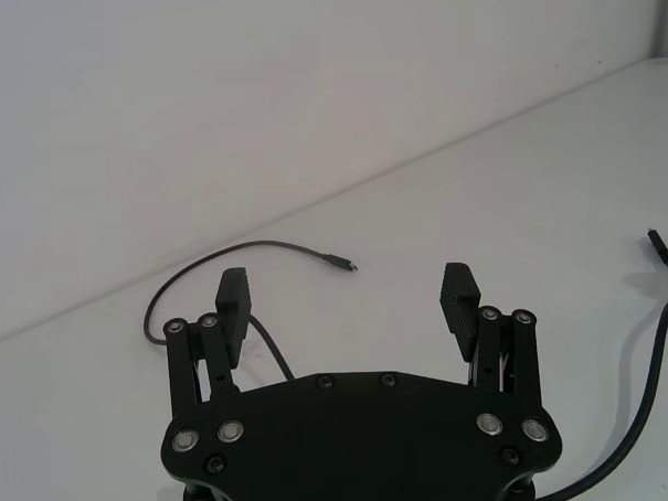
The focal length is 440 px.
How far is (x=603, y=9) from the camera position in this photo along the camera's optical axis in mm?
737

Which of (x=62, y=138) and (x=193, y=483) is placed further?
(x=62, y=138)

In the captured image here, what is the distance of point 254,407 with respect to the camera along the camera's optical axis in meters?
0.106

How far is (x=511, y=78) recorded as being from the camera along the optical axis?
0.691 m

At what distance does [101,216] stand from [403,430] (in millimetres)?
444

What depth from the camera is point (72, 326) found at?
47.9 cm

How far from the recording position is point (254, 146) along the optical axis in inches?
20.31

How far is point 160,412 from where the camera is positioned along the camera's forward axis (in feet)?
1.225

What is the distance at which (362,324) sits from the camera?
0.402 meters

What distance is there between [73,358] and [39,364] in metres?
0.035

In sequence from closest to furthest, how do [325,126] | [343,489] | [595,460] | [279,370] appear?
[343,489], [595,460], [279,370], [325,126]

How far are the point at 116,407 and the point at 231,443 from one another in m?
0.347

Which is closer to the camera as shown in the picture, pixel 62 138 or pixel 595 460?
pixel 595 460

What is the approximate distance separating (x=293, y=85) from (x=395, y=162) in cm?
20.0

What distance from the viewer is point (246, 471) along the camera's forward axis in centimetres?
9.2

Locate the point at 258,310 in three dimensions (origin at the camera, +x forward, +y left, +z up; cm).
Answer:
(44.7, 7.7, -6.2)

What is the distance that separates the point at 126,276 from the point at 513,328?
46.0 cm

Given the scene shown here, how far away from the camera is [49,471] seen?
1.109ft

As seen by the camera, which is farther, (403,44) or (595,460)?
(403,44)

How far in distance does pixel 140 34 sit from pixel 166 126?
0.087 m

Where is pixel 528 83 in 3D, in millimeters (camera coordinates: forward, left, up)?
(713, -319, 275)

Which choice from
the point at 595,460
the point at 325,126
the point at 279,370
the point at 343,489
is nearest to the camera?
the point at 343,489

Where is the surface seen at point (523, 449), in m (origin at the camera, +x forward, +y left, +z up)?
(0.095, -0.042, -0.044)
